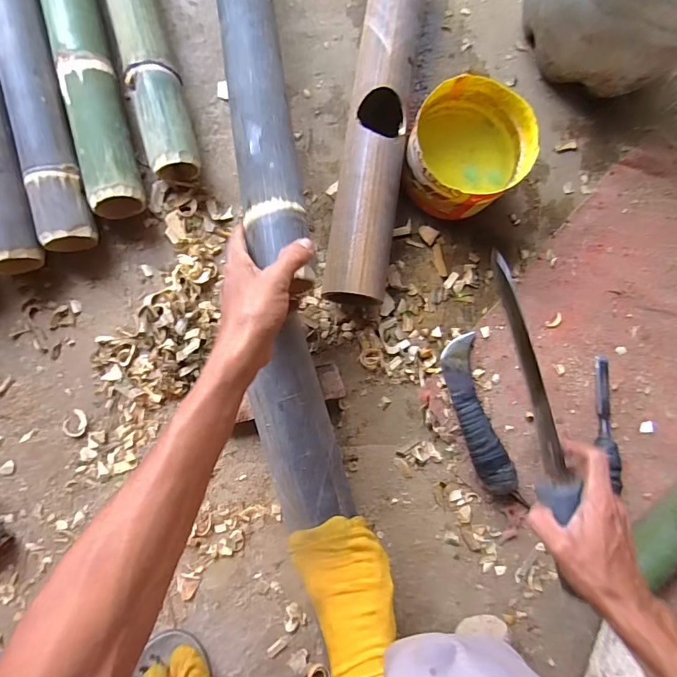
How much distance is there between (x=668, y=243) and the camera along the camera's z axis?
2.044 feet

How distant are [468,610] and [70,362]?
1.963 feet

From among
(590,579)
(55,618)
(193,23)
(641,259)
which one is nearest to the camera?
(55,618)

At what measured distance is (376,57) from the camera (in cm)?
51.2

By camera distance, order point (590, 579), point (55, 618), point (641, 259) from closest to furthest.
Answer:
point (55, 618) < point (590, 579) < point (641, 259)

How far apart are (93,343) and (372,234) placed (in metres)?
0.368

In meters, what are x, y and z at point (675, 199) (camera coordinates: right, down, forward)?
(0.504, -0.208, 0.621)

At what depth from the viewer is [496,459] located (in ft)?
1.771

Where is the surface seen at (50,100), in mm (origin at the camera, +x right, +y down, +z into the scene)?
(-326, -271, 480)

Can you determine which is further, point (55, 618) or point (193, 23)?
point (193, 23)

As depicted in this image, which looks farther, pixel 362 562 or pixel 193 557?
pixel 193 557

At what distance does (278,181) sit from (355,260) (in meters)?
0.134

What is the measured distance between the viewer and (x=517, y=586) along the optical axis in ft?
1.875

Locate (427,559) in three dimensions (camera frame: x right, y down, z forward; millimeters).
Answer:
(118, 290, 561)

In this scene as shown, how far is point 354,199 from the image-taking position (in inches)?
19.51

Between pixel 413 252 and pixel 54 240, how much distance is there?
0.438m

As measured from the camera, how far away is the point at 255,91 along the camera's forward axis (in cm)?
41.6

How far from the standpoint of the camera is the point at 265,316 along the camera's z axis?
0.317 meters

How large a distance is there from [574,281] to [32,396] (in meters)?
0.734

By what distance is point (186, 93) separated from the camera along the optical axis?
0.547 metres

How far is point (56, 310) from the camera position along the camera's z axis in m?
0.519

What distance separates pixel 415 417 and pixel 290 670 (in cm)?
34.8
